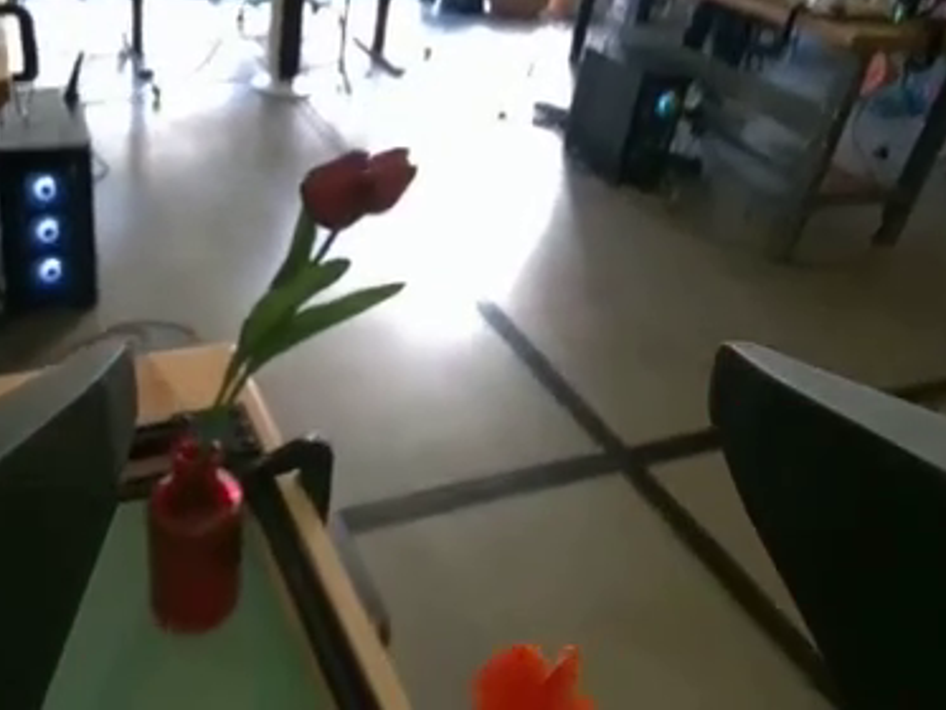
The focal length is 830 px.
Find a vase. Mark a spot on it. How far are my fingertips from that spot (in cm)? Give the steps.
Where the fingertips would meet: pixel (445, 387), depth ≈ 10.9 cm
Vase: pixel (194, 516), depth ≈ 49.4 cm
Forward = object depth − fingertip depth = 49.4 − 10.9 = 38.5 cm
Right of the fingertips ≈ -11.4 cm
Down from the fingertips ≈ 14.3 cm
Straight-line distance = √(forward² + right² + down²) = √(38.5² + (-11.4)² + 14.3²) = 42.6 cm
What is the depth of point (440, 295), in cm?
254.6
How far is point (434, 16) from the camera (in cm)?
509.1
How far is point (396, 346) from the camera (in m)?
2.29
